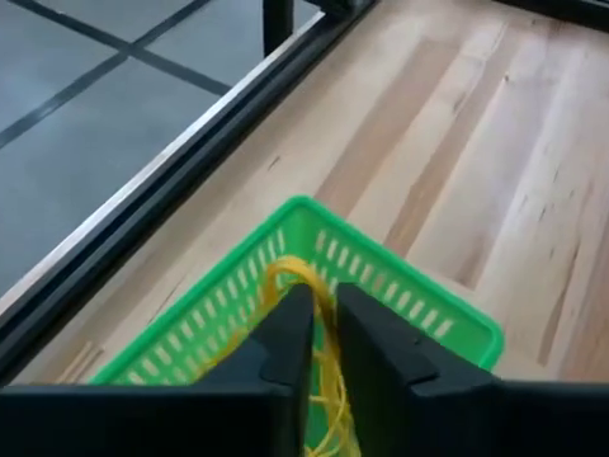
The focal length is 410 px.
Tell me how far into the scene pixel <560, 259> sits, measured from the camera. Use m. 0.256 meters.
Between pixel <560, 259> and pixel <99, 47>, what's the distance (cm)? 219.6 centimeters.
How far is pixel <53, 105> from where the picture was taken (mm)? 1673 millimeters.
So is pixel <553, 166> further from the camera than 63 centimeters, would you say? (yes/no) No.
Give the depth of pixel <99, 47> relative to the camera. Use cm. 191.8 centimeters.
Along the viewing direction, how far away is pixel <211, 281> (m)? 0.177 meters.
